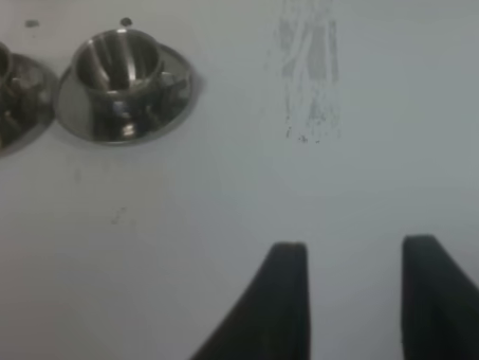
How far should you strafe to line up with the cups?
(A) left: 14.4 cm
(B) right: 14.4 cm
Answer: A
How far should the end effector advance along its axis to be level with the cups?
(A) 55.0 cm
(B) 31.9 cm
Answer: B
